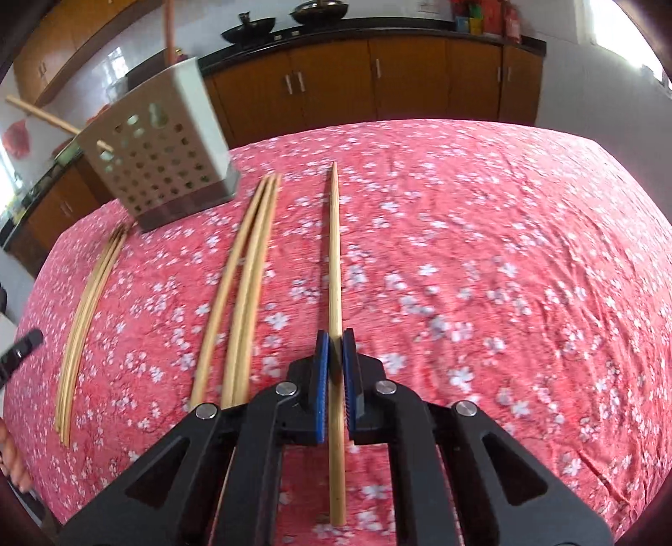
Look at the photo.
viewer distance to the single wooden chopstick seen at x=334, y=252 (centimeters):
16.4
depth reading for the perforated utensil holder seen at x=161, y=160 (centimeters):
17.7
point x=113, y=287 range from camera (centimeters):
18.9
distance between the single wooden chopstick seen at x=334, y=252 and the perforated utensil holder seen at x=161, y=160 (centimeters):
17.8
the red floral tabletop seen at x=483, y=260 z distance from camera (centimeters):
14.7
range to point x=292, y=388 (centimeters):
7.8
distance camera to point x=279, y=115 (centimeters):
111.2
